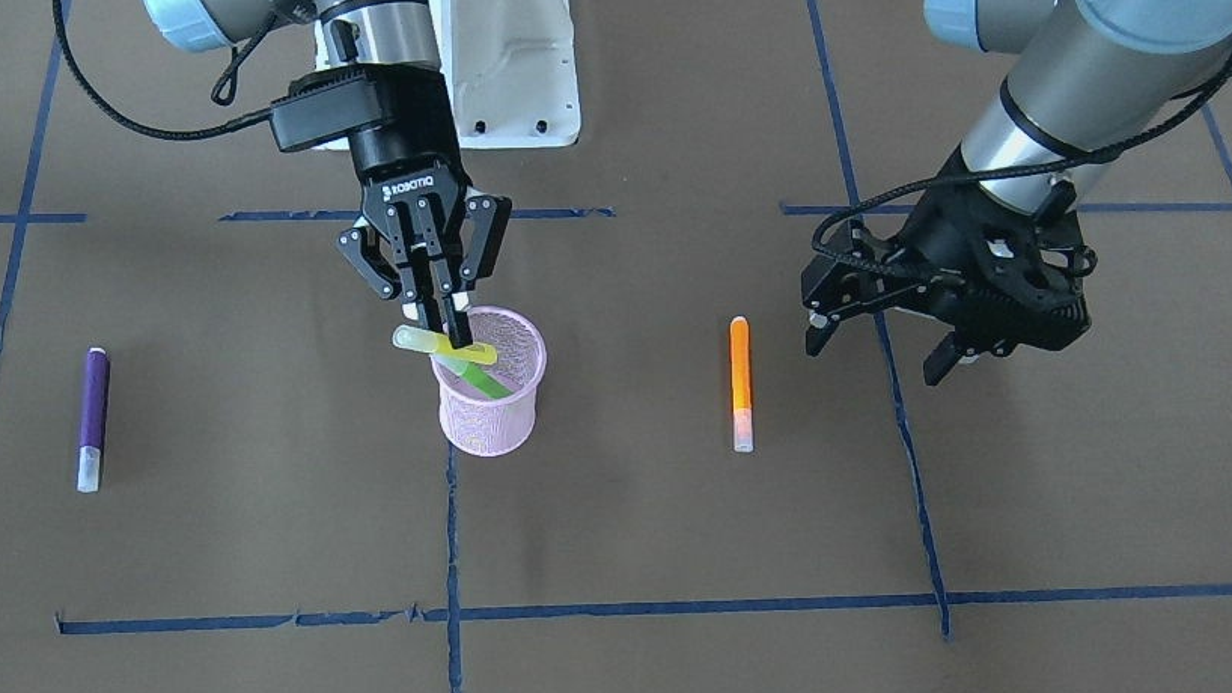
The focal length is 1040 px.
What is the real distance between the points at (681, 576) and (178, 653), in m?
0.406
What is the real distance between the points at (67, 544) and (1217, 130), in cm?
119.1
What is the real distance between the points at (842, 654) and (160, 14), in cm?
69.5
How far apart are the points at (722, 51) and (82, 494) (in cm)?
77.5
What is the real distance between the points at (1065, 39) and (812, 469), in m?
0.434
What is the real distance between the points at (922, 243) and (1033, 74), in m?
0.113
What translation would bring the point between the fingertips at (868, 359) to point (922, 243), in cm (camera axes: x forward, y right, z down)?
-11.4, -0.5, -5.6
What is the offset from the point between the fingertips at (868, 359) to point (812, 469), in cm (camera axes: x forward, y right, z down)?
15.8, 0.4, 7.6
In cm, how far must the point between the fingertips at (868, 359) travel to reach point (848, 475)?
17.7
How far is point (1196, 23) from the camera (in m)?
0.485
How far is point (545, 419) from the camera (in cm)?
90.9
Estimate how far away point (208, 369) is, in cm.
91.8
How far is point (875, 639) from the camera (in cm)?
84.1
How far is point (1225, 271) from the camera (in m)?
1.012
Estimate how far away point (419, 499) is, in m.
0.877
